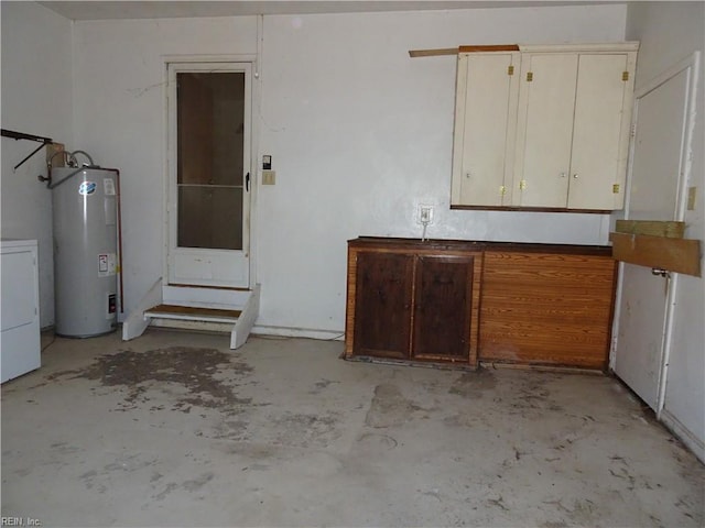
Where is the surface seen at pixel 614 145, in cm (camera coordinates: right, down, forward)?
(196, -89, 358)

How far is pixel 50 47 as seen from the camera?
4.24 m

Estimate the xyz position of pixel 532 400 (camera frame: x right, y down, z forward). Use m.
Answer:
(1.14, 0.87, 3.03)

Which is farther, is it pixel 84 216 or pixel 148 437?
pixel 84 216

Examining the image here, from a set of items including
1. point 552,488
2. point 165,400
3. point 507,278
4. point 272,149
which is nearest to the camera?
point 552,488

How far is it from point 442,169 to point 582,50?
134 centimetres

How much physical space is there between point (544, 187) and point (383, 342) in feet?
5.69

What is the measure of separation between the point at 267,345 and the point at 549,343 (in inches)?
89.8

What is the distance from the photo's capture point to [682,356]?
2.57 meters

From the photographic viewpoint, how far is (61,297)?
4.14m

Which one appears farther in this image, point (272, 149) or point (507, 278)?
point (272, 149)

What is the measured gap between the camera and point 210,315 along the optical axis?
4.25 metres

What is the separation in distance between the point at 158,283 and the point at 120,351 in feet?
2.79

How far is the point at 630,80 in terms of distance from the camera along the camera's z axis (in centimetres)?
351

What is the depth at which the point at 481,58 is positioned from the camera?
3.69 m

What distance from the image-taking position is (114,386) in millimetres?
3113

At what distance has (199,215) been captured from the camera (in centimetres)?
456

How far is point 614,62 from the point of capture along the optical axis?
3.52 m

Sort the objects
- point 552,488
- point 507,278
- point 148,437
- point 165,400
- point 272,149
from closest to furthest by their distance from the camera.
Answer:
point 552,488 < point 148,437 < point 165,400 < point 507,278 < point 272,149

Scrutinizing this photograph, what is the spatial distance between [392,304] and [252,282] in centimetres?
147

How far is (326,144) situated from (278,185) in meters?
0.57

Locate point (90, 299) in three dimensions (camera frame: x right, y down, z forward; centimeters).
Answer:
(-227, 31, 415)
